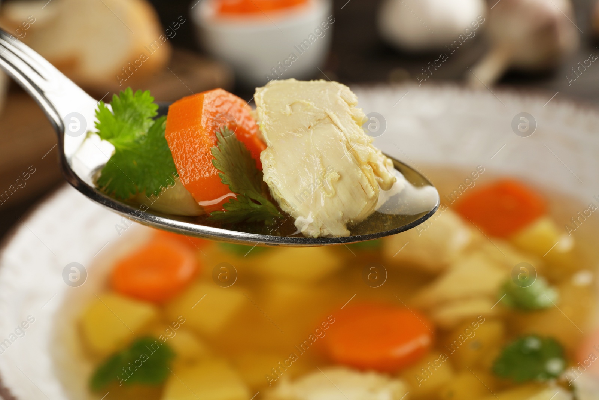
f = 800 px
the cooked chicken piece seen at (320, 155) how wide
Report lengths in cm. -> About 1.7 centimetres.
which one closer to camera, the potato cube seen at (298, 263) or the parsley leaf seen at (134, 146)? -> The parsley leaf.
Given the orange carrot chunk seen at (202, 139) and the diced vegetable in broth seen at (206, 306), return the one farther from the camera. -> The diced vegetable in broth.
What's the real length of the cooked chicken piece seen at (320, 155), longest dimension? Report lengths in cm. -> About 2.6 centimetres.
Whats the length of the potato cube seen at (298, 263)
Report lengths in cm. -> About 2.3 centimetres.
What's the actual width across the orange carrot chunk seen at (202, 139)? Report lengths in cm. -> About 1.7 centimetres.
